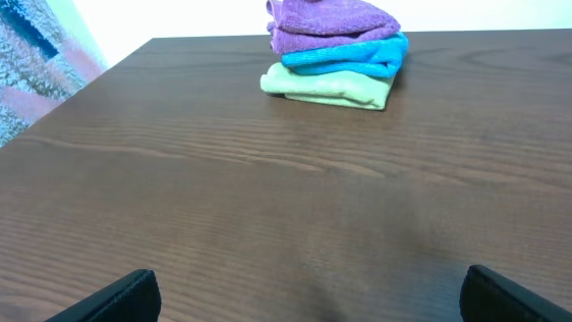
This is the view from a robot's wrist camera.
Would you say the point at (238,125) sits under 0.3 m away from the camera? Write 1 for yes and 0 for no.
0
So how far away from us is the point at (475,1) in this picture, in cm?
51.0 cm
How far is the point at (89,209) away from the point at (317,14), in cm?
33.3 cm
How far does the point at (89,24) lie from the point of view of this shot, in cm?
78.5 cm
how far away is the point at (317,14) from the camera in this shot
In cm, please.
40.1 cm
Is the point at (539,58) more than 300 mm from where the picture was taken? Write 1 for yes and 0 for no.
1
